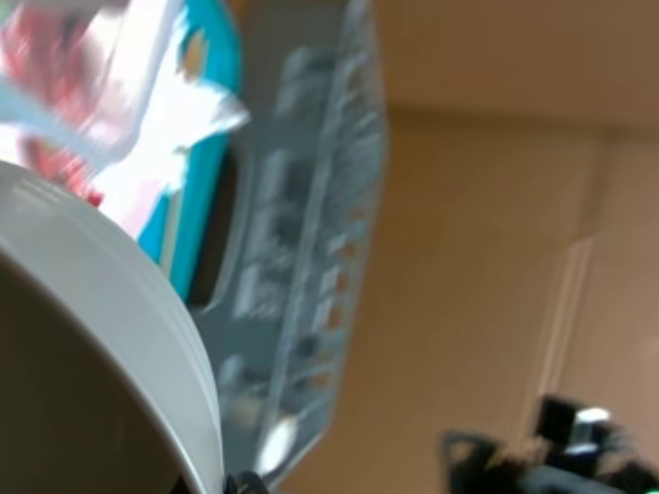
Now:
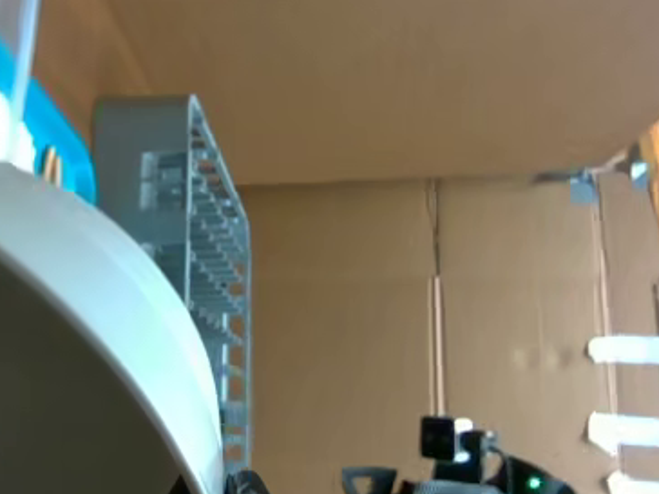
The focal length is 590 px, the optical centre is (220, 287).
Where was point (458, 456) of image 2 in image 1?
[578, 446]
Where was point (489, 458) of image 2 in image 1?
[613, 455]
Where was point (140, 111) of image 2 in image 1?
[300, 1]
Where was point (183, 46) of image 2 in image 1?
out of view
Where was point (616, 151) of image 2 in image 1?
out of view
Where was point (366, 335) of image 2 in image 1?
[486, 288]
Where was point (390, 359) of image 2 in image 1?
[506, 318]
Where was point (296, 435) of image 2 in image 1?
[386, 373]
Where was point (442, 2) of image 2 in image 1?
out of view
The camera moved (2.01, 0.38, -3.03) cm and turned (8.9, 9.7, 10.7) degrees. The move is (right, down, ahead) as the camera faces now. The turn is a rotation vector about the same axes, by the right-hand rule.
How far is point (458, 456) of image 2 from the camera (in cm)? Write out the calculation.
In image 1: (578, 446)
Lens distortion: small
Corrected for the turn = (578, 446) rotated by (-8.9, -9.7, -10.7) degrees = (495, 471)
Shift in x = 495 - 458 = 37 px
Pixels from centre = 495 - 220 = 275 px
Depth = (focal length * move right - pixels from centre * move ahead) / shift = (590 * 2.01 - 275 * (-3.03)) / 37 = (1185.9 - (-833.25)) / 37 = 2019.15 / 37 = 54.6 cm
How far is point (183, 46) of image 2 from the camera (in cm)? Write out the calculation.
In image 1: out of view, so can't triangulate
Depth ~ 73.7 cm
